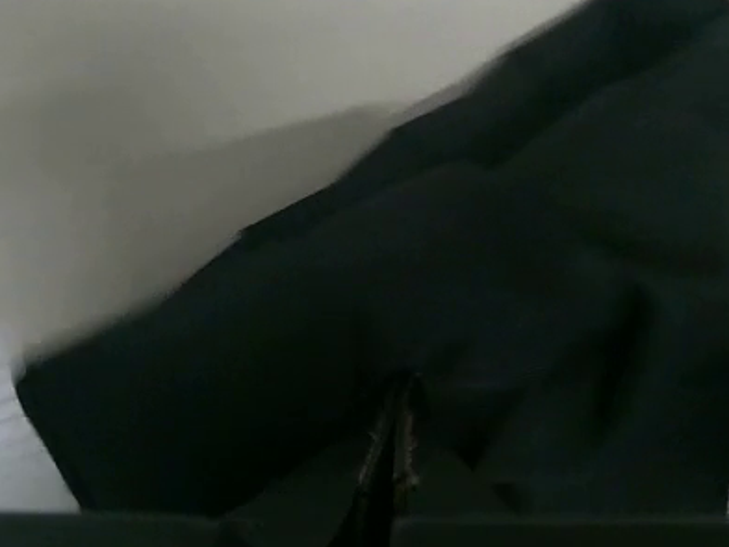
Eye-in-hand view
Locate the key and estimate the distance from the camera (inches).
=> I can't answer that: there isn't a key in the photo.
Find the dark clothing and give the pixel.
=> <575, 260>
